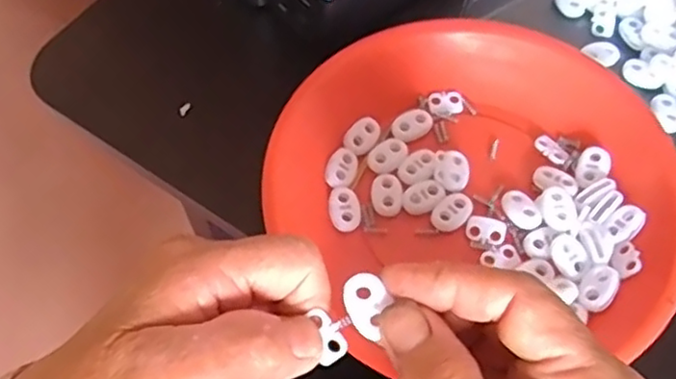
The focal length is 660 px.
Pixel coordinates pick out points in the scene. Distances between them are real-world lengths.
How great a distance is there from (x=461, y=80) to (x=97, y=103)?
8.68 inches

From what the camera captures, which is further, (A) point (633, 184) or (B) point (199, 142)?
(B) point (199, 142)

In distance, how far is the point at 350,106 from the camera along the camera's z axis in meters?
0.34

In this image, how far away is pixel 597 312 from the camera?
28.9 cm

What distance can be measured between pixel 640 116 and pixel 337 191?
6.27 inches

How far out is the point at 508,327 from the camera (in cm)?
19.7

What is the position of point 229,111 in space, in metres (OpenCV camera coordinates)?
(-0.075, -0.054, 0.453)

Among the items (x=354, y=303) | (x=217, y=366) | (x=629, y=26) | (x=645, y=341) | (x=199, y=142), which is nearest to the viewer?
(x=217, y=366)

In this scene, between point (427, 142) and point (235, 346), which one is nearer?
point (235, 346)

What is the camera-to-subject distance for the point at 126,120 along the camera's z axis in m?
0.42

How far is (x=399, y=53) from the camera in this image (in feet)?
1.14

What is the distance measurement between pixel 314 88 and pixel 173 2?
0.436 feet

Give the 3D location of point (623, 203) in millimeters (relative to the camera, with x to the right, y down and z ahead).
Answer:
(137, 7, 315)

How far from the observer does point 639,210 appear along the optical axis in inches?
12.19

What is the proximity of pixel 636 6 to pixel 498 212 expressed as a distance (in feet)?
0.52

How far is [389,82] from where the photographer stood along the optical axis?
1.146 ft

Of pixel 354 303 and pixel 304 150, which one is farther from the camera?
pixel 304 150

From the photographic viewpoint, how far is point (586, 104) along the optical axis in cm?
34.5

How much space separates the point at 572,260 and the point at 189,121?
0.26m

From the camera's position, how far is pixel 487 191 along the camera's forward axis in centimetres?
33.1

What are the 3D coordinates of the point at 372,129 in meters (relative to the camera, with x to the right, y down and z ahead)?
(0.018, -0.032, 0.343)

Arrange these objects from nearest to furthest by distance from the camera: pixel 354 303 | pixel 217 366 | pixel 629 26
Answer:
pixel 217 366, pixel 354 303, pixel 629 26
